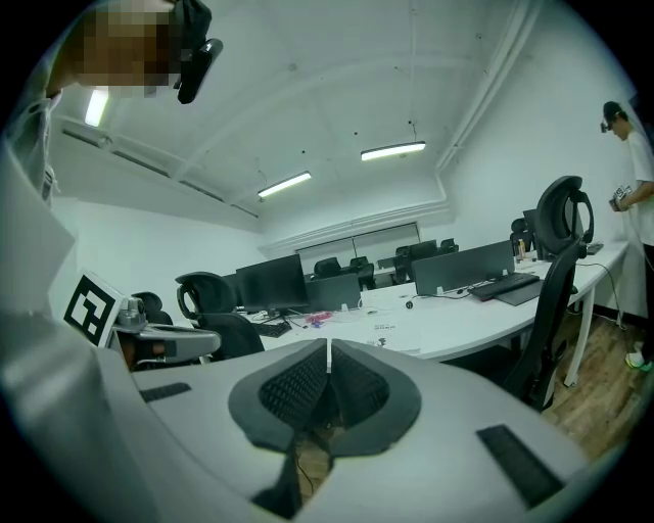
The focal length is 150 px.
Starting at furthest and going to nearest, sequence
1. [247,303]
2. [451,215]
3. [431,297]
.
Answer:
1. [451,215]
2. [247,303]
3. [431,297]

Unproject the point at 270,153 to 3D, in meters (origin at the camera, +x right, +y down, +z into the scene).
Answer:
(-1.190, -2.202, 2.639)

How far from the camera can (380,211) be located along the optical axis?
11.503 feet

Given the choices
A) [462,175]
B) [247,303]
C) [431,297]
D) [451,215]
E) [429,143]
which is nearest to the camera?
[431,297]

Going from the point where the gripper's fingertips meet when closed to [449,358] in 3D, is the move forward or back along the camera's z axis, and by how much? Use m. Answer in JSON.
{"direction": "forward", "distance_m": 0.271}

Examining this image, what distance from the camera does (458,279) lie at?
0.844 m

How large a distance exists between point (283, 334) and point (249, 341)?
470 millimetres

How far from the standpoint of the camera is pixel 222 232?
3246mm

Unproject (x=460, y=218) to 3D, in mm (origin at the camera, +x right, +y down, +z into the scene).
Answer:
(3086, -1043, 2917)

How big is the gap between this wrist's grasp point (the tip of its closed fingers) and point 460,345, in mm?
545

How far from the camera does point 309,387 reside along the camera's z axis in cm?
8.1

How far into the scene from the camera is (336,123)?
2195mm

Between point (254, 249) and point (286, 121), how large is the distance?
3.290 meters

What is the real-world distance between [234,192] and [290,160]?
1817mm

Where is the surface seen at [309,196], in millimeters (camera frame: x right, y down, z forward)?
(-557, -1836, 4094)

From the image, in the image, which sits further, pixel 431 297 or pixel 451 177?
pixel 451 177

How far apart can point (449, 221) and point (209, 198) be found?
20.031 feet

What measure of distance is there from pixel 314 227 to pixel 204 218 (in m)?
2.694

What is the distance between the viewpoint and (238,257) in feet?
11.623

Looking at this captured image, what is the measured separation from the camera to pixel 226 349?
0.534 metres

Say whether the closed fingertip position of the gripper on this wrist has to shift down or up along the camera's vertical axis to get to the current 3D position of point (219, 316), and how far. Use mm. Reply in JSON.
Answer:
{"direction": "down", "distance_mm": 116}

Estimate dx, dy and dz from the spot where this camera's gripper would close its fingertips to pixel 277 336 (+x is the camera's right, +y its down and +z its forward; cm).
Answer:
(-28.4, 36.6, 69.1)

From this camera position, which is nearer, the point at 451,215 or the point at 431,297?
the point at 431,297

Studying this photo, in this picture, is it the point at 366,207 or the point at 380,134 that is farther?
the point at 366,207

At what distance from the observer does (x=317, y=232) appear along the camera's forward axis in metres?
4.023

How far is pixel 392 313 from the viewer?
2.714 feet

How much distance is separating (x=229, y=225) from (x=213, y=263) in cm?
117.6
